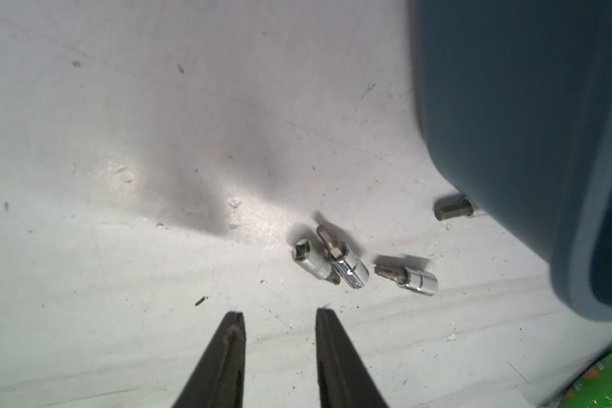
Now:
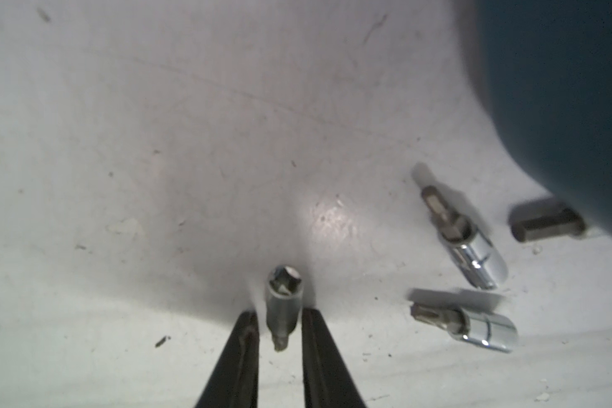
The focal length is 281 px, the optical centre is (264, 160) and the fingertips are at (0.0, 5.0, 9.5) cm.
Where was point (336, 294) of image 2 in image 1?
[328, 259]
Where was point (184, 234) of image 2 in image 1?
[236, 215]
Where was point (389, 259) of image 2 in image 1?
[363, 233]
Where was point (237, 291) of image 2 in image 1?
[263, 258]
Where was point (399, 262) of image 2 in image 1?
[369, 235]
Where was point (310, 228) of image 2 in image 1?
[317, 211]
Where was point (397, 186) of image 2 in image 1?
[372, 183]
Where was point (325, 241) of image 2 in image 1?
[326, 220]
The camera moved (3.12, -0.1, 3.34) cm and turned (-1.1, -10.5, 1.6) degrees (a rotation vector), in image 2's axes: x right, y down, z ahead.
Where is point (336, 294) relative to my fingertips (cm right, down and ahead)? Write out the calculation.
Same point in image 1: (328, 259)
Lens distortion: small
Without the rotation = (328, 259) rotated by (1.1, 10.5, -1.6) degrees = (387, 256)
Disparity in x = 387 - 336 = 51 px
Pixels from centre = 387 - 264 = 123 px
Depth = (focal length · move right - pixels from centre · move ahead) / disparity = (281 · 3.12 - 123 · 3.34) / 51 = (876.72 - 410.82) / 51 = 465.9 / 51 = 9.1 cm
Right of the camera ≈ 2.3 cm
Down from the camera ≈ 4.1 cm
Offset = (right, down, depth) - fingertips = (2.3, 4.1, 9.1) - (0.0, 5.0, 9.5) = (2.3, -0.9, -0.4) cm
Between the fingers? maybe
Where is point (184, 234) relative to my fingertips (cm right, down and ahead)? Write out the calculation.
Same point in image 1: (236, 215)
Lens distortion: small
Without the rotation = (236, 215) rotated by (1.1, 10.5, -1.6) degrees = (289, 209)
Disparity in x = 289 - 184 = 105 px
Pixels from centre = 289 - 264 = 25 px
Depth = (focal length · move right - pixels from centre · move ahead) / disparity = (281 · 3.12 - 25 · 3.34) / 105 = (876.72 - 83.5) / 105 = 793.22 / 105 = 7.6 cm
Right of the camera = (x - centre x) · depth / focal length = (184 - 264) · 7.6 / 281 = -2.2 cm
Down from the camera = (y - centre y) · depth / focal length = (234 - 160) · 7.6 / 281 = 2.0 cm
Offset = (right, down, depth) - fingertips = (-2.2, 2.0, 7.6) - (0.0, 5.0, 9.5) = (-2.2, -3.0, -1.9) cm
Between the fingers? no
